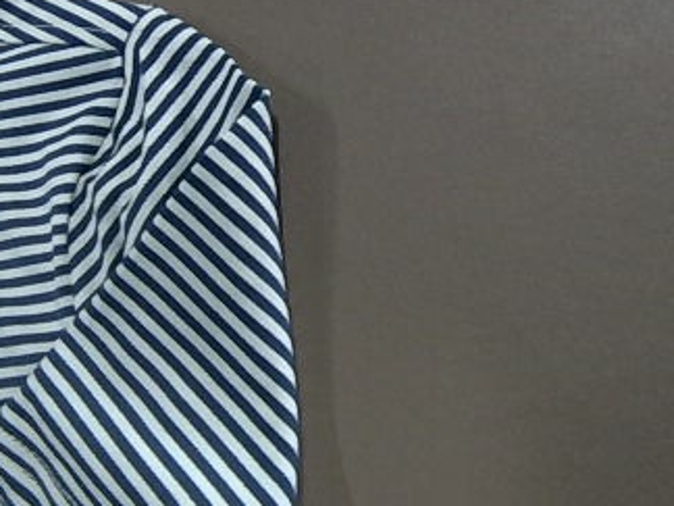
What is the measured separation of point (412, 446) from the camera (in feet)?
0.858

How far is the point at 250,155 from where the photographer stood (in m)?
0.277

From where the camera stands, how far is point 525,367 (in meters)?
0.253

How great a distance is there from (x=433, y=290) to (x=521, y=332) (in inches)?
1.04

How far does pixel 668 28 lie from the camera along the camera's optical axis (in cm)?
25.0

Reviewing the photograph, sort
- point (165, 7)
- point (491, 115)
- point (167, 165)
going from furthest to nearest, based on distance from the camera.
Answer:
point (165, 7)
point (167, 165)
point (491, 115)

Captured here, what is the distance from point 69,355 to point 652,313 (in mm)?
168

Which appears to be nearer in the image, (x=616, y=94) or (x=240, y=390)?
(x=616, y=94)

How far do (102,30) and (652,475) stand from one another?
20.5 centimetres

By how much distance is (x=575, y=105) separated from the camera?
25.6 centimetres

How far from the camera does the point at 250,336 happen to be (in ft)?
0.893

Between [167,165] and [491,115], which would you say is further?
[167,165]

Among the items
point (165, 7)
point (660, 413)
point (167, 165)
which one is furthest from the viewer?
point (165, 7)

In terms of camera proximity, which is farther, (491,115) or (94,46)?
(94,46)

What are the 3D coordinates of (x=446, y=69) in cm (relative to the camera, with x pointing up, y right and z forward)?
(5.2, 3.1, 27.0)

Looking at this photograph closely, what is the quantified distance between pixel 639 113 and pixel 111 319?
162 millimetres

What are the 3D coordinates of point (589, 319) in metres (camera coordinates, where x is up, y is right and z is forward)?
(-0.017, 0.065, 0.249)

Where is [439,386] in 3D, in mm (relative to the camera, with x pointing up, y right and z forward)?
(-35, 28, 261)

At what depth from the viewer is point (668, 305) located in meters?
0.242

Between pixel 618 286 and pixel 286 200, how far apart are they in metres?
0.098

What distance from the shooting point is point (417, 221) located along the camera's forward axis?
26.8 cm

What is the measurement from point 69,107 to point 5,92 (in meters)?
0.025

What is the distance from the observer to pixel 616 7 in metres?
0.255
